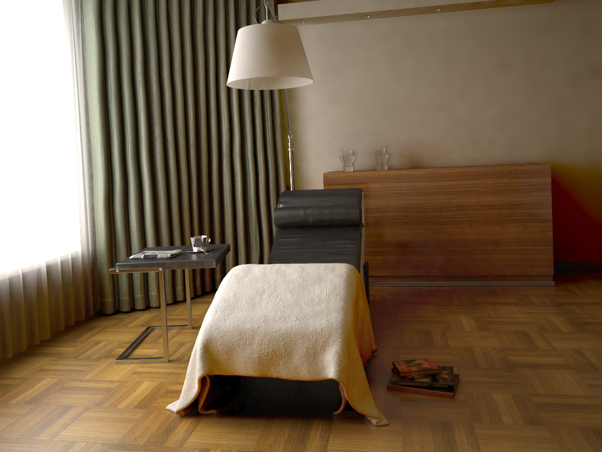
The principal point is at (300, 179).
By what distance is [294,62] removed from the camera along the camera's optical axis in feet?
8.27

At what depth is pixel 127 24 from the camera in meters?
3.58

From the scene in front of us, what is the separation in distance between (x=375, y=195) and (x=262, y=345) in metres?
2.18

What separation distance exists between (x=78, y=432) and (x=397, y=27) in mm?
3646

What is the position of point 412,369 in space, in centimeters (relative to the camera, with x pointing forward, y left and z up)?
(226, -49, -83)

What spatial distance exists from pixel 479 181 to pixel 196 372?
8.67 feet

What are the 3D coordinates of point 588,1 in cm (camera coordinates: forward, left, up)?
(409, -226, 140)

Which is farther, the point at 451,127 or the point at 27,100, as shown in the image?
the point at 451,127

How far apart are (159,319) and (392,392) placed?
1.79 meters

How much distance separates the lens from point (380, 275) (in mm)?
4052

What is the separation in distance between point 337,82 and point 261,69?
81.6 inches

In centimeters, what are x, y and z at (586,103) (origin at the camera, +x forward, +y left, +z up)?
(412, -227, 60)

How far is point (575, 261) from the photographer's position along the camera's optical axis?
4.18 meters

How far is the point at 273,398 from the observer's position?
7.28 ft

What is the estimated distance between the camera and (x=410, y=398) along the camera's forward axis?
2.16 m

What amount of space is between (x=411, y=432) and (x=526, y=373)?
30.2 inches

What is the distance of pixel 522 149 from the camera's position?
422cm

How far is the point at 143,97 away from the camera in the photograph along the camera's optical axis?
3.64 m

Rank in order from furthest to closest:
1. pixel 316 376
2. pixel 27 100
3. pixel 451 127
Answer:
1. pixel 451 127
2. pixel 27 100
3. pixel 316 376

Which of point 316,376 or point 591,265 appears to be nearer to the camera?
point 316,376

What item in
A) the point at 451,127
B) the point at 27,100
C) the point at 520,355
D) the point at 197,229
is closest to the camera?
the point at 520,355

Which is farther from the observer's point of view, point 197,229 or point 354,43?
point 354,43

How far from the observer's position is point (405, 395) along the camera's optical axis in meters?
2.19
